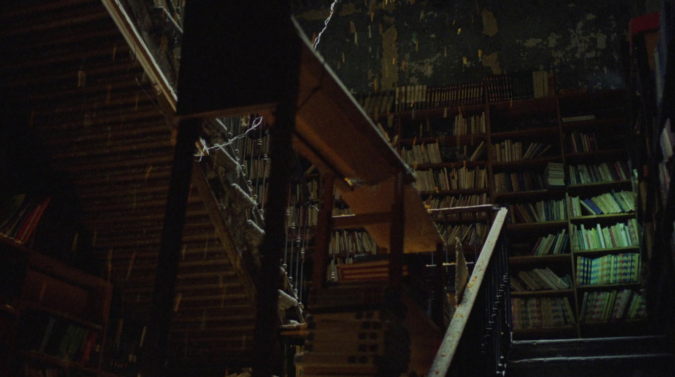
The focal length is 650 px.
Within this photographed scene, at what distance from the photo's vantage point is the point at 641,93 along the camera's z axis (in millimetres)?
3998

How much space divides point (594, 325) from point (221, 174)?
357 cm

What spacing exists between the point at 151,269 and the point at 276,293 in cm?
291

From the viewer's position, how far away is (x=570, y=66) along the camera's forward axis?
6961 millimetres

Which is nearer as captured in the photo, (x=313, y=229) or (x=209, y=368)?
(x=209, y=368)

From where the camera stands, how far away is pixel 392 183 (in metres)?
2.70

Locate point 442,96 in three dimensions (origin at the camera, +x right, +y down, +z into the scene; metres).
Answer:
(1.12, -0.97, 6.89)

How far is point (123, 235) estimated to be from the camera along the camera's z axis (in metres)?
4.41

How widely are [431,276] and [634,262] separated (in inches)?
103

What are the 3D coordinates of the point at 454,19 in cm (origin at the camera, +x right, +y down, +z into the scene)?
(137, -198, 758)

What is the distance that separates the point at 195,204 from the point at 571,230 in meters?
3.60

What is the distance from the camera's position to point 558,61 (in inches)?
276

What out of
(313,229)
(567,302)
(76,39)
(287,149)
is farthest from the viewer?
(313,229)

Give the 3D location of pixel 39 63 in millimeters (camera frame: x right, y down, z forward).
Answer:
(-1689, -711, 3680)

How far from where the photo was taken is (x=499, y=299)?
4.00 metres

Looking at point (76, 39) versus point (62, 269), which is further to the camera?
point (62, 269)

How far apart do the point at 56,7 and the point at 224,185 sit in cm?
131

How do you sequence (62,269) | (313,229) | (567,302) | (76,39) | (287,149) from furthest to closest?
(313,229)
(567,302)
(62,269)
(76,39)
(287,149)

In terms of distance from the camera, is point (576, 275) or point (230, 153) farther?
point (576, 275)

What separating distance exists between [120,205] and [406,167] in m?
2.36

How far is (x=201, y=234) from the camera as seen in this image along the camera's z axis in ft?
13.3

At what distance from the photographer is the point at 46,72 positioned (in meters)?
3.74

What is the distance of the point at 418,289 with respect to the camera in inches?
122
